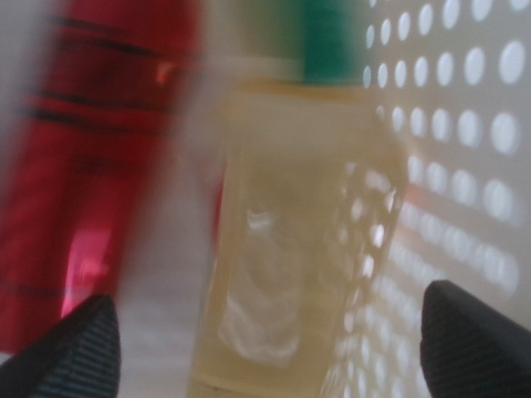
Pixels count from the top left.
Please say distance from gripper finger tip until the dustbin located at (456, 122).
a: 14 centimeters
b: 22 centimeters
a
